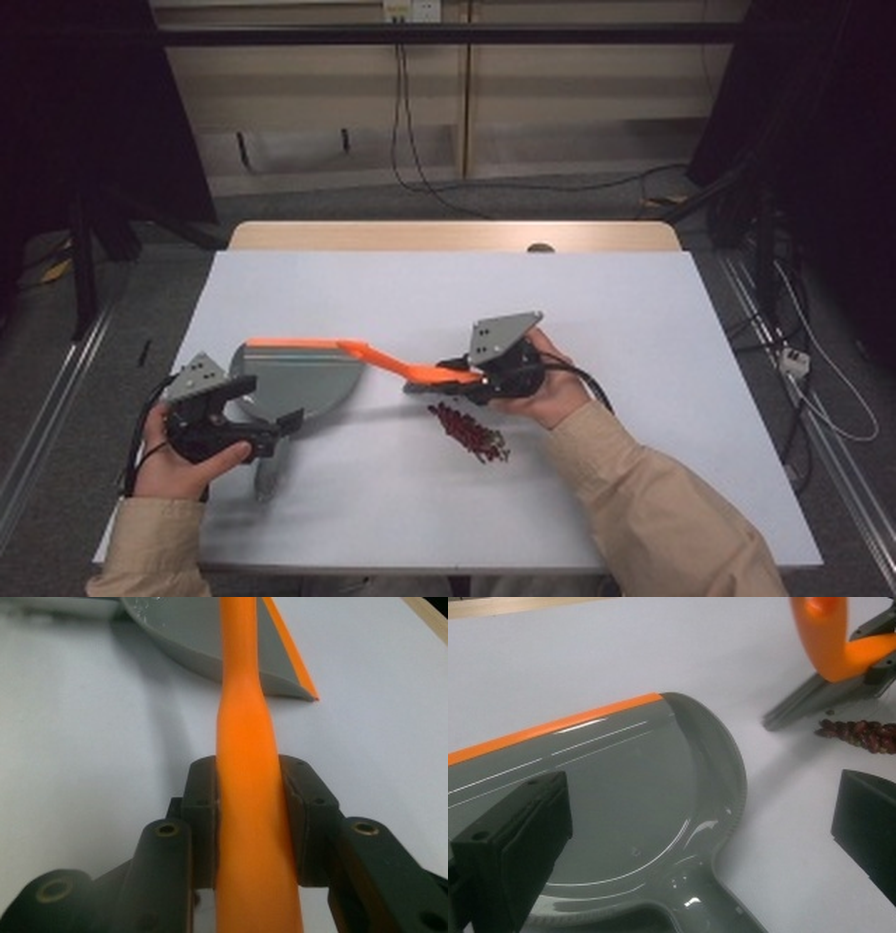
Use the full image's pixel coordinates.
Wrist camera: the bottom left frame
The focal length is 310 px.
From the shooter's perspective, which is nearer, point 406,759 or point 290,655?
point 406,759

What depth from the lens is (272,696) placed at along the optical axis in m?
0.227

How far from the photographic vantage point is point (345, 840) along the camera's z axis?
0.212 feet

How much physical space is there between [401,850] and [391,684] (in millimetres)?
253

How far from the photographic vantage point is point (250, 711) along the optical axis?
90mm

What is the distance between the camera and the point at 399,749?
8.69 inches

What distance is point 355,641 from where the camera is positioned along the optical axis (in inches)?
11.98

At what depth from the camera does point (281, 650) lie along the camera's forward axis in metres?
0.256

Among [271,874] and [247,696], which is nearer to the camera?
[271,874]

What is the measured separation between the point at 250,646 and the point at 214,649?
16.5 centimetres

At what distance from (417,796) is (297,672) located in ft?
0.415

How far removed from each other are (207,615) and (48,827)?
22.5 cm

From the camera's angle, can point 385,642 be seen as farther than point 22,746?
Yes

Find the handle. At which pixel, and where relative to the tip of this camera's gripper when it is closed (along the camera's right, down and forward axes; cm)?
[241,716], offset (-0.2, -2.0, -2.4)

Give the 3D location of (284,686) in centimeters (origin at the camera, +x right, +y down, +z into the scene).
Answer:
(4.3, -5.7, 21.8)

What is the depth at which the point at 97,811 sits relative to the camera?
0.151 meters

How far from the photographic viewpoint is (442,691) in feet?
0.914

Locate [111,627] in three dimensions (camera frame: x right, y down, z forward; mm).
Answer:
(-91, -112, 244)
